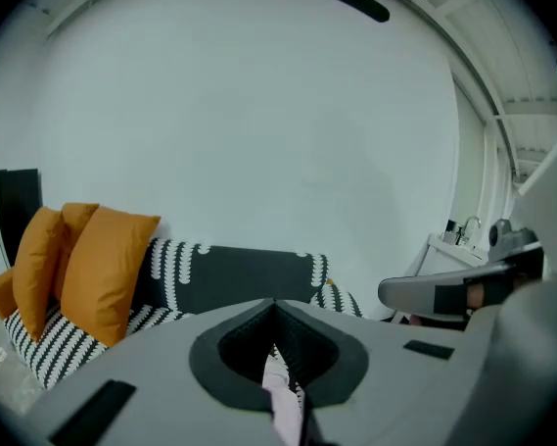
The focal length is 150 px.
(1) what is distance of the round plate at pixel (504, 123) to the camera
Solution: I can't tell, because I don't see any round plate.
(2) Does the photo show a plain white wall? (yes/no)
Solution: Yes
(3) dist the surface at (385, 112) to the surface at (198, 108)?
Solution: About 82.3 cm
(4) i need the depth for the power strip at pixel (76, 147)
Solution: I can't find the power strip in this picture.
